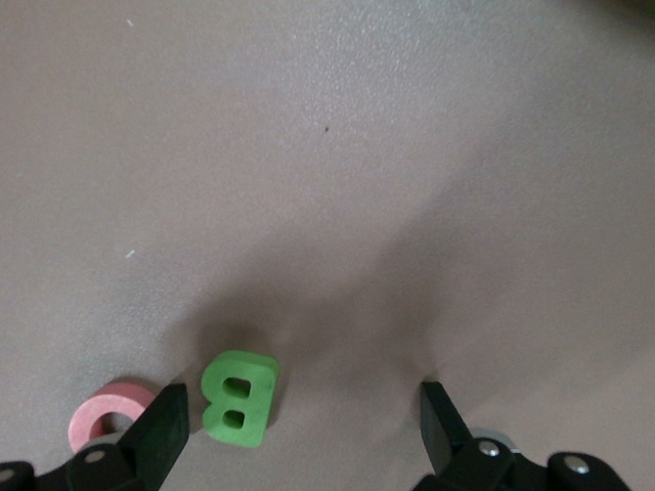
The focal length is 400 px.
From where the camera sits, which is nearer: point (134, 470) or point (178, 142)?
point (134, 470)

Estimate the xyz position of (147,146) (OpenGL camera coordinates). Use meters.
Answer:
(-0.061, 0.034, -0.132)

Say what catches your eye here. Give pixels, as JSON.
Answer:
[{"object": "red ring", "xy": [105, 412]}]

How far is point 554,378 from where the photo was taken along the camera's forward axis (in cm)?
14.1

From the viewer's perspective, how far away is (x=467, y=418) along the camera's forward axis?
144 mm

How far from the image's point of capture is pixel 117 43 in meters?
0.127

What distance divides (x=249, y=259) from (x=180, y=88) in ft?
0.199

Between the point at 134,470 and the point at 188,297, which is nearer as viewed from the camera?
the point at 134,470

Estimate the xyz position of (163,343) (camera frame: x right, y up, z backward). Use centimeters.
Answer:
(-6.0, -3.5, -14.2)

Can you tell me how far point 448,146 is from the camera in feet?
0.426

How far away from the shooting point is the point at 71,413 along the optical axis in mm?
147

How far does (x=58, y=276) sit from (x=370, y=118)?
0.122 meters

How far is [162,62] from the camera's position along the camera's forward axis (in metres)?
0.128

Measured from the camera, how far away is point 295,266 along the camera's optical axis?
0.137 metres

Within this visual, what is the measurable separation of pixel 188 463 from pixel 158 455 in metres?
0.030

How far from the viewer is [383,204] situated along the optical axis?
0.436ft

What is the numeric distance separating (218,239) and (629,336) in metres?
0.148
